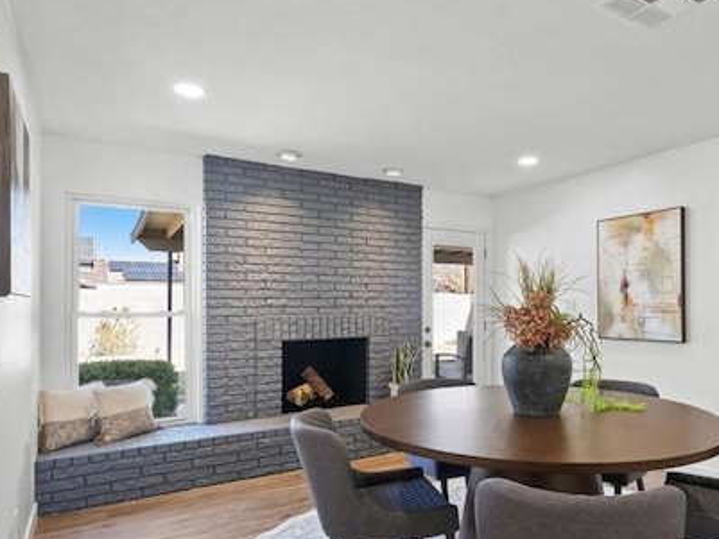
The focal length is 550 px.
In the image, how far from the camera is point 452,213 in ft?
18.8

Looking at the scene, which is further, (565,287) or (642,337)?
(565,287)

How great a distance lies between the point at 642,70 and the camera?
105 inches

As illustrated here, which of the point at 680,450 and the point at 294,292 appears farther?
the point at 294,292

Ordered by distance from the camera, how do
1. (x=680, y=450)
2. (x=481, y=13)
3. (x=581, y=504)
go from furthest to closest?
1. (x=481, y=13)
2. (x=680, y=450)
3. (x=581, y=504)

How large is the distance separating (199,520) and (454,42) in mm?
2963

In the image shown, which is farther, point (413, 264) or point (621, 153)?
point (413, 264)

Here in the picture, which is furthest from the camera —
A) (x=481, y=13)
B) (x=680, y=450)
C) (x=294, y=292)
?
(x=294, y=292)

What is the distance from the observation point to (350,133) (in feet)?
12.7

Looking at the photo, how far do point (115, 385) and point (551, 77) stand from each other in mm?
3629

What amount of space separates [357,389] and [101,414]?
2114 mm

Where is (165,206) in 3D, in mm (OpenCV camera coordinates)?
(-1462, -473, 4560)

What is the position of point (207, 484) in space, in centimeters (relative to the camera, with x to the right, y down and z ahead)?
(-105, 151, 399)

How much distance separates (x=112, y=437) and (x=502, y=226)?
13.2 feet

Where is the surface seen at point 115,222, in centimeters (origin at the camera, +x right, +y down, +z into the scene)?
(-178, -34, 445)

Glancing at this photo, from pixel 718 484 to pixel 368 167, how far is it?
356 cm

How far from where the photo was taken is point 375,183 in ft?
17.3

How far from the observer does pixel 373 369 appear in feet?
16.7

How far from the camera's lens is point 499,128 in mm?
3646

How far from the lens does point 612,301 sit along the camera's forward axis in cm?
437

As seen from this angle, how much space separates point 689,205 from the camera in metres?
3.81

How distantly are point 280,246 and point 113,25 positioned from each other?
2.43 metres

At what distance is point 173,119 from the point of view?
3718mm
